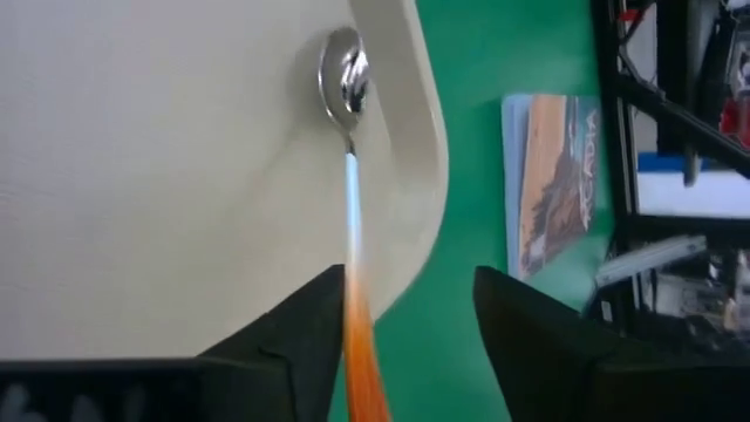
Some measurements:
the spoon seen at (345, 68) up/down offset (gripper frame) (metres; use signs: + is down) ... -0.060
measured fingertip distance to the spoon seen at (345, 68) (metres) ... 0.120
